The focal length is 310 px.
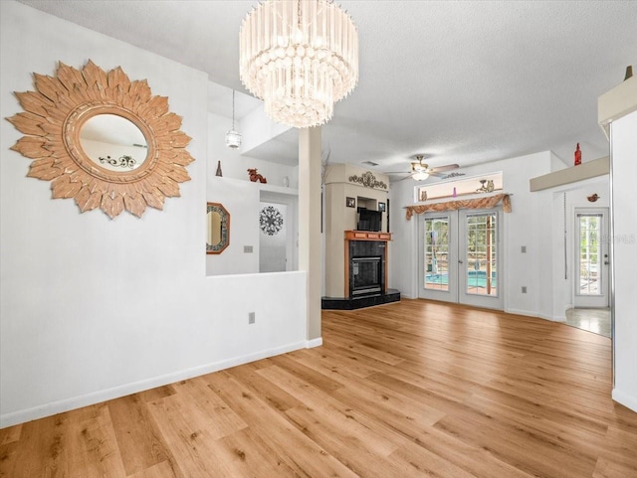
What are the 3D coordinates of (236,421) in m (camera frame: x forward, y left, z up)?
(2.08, 0.56, -1.25)

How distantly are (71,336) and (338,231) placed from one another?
15.4 ft

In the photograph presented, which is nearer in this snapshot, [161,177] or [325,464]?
[325,464]

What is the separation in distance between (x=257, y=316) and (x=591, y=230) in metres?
7.18

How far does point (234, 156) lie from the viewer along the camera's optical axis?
553cm

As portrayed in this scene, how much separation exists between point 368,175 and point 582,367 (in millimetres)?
4851

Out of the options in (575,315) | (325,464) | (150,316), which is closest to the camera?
(325,464)

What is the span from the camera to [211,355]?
293 cm

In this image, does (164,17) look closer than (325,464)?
No

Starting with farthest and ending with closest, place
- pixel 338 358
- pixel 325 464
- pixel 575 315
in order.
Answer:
pixel 575 315 → pixel 338 358 → pixel 325 464

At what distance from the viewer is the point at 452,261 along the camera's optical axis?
22.2 feet

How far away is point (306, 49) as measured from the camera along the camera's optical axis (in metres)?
1.51

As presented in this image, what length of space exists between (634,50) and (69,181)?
185 inches

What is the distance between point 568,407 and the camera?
2.27 m

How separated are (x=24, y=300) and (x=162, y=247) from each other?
0.95 metres

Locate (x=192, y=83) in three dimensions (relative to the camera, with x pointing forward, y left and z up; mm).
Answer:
(2900, 1196, 1475)

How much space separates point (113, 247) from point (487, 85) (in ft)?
12.8

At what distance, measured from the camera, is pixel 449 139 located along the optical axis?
191 inches

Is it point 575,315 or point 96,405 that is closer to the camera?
point 96,405

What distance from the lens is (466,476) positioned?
1.57 meters

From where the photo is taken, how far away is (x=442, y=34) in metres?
2.45

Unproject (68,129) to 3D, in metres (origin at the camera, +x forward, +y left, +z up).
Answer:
(2.27, 1.86, 0.81)

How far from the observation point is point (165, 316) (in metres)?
2.68
